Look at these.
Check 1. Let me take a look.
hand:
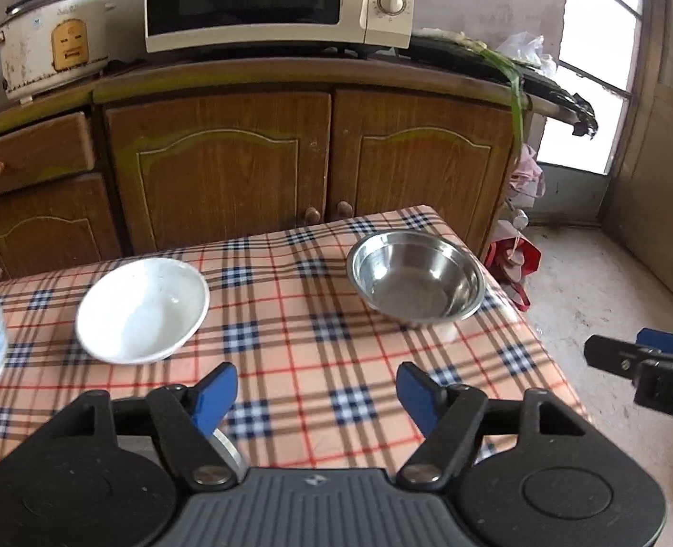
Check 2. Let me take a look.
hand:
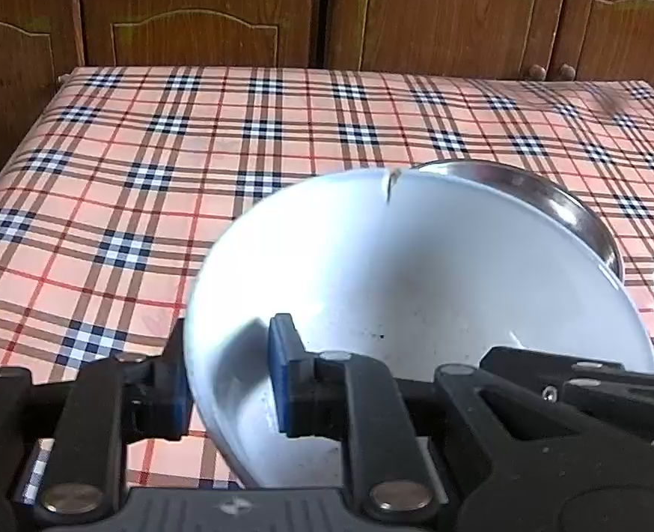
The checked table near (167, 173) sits 19.6 inches from the camera.
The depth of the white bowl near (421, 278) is 7.4 inches.
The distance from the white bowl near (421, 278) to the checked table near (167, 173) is 14.5 inches.
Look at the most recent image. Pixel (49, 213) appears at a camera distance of 16.6 inches.
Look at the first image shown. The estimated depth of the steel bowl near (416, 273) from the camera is 18.6 inches.
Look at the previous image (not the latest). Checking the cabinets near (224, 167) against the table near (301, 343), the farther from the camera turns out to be the cabinets.
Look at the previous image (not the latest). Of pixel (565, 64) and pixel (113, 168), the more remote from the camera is pixel (565, 64).
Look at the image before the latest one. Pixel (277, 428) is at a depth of 12.0 inches.
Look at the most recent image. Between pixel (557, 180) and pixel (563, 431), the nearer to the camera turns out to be pixel (563, 431).
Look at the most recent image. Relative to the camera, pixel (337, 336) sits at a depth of 7.2 inches.
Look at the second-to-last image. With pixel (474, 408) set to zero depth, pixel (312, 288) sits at 14.4 inches.
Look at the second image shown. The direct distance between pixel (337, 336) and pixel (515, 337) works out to 2.4 inches.
